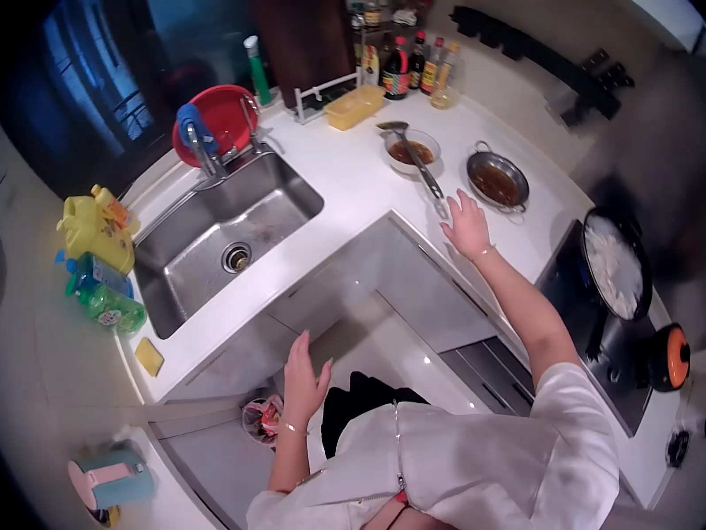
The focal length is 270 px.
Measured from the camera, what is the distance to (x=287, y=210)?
36.49 inches

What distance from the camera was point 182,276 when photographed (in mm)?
835

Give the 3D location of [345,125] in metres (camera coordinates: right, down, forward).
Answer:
(-0.031, -0.458, 0.806)

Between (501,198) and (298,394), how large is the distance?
2.361 feet

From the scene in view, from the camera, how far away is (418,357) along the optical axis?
1.352m

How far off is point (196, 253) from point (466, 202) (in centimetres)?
87.5

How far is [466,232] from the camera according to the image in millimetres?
476

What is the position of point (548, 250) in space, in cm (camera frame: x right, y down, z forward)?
(55.6, -4.6, 63.0)

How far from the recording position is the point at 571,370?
0.226m

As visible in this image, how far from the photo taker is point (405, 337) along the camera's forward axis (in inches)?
54.34

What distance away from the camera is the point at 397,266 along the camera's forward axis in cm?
97.9

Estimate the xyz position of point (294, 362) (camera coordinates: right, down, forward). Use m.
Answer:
(-0.102, 0.165, 0.436)

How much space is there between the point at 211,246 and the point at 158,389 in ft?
1.750

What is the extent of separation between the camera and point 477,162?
670 mm

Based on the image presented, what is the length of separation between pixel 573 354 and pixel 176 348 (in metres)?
0.795

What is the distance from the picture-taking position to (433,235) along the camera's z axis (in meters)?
0.657
